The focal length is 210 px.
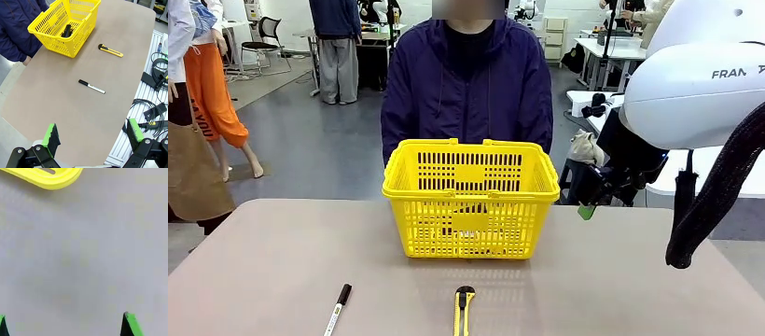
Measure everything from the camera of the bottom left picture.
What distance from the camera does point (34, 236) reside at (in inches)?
13.96

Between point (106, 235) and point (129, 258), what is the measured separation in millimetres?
61

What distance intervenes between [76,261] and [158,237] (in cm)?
16.3

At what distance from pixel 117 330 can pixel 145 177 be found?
0.975ft

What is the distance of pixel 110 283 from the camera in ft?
1.230

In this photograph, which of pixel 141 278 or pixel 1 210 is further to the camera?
pixel 141 278

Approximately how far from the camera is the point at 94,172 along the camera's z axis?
35.9cm

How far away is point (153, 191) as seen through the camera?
374 mm

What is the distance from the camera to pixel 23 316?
361 mm

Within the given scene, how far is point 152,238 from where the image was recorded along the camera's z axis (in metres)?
0.379

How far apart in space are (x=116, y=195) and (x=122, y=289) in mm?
172

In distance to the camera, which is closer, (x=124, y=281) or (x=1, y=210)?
(x=1, y=210)

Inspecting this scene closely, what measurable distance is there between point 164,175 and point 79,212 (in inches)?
7.44

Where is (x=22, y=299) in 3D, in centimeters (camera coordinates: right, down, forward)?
(-11.1, 8.6, 35.9)

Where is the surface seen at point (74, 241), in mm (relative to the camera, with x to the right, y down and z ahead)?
(-16, -19, 363)

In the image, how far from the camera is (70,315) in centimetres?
37.0

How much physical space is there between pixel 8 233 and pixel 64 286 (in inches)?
5.41

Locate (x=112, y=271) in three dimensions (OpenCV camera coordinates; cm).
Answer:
(5.2, 3.6, 37.4)

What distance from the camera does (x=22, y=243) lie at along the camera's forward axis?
353 mm

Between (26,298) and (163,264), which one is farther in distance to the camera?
(163,264)

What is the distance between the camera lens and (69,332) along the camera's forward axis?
1.221 ft
